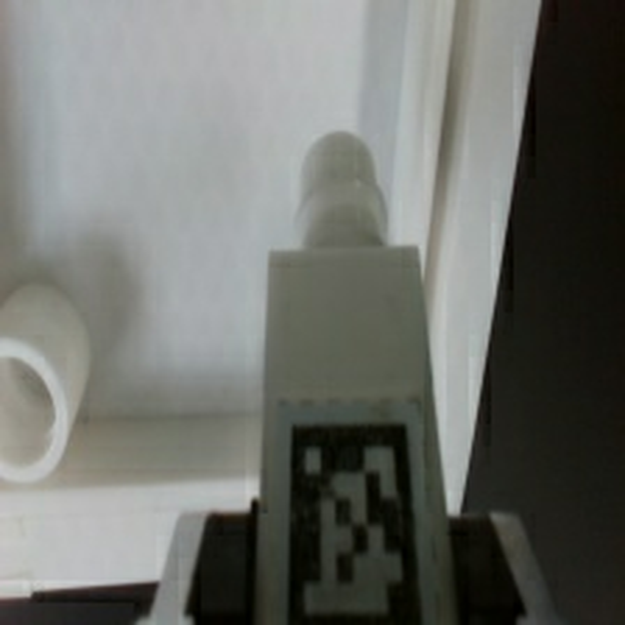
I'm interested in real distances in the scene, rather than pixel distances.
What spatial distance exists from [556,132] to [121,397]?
0.603ft

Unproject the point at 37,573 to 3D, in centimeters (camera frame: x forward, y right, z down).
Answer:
(16.4, -10.4, 5.6)

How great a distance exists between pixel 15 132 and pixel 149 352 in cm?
6.1

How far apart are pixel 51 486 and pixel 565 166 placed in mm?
209

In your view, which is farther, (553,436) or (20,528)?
(553,436)

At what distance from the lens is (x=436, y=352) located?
0.164 m

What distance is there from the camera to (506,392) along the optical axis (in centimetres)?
20.8

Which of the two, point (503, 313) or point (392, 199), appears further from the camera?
point (503, 313)

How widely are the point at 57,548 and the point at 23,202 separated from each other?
7.1 cm

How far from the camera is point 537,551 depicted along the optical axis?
23.9cm

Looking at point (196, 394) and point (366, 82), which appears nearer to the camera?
point (366, 82)

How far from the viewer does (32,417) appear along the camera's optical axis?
0.536 ft

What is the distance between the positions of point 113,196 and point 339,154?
100 millimetres

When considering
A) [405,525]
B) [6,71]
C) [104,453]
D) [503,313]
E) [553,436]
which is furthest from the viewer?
[553,436]

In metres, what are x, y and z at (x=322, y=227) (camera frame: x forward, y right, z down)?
(0.087, 0.001, -0.009)

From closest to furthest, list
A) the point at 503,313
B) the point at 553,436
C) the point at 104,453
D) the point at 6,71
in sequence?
the point at 6,71 < the point at 104,453 < the point at 503,313 < the point at 553,436

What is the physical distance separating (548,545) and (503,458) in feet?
0.161

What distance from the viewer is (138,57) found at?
0.147m

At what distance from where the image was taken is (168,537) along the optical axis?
0.548ft

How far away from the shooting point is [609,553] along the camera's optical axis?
0.248m

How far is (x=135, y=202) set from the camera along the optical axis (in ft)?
0.521

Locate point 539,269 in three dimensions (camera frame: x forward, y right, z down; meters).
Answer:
(0.193, 0.097, -0.009)

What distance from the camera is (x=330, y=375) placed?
0.074 m
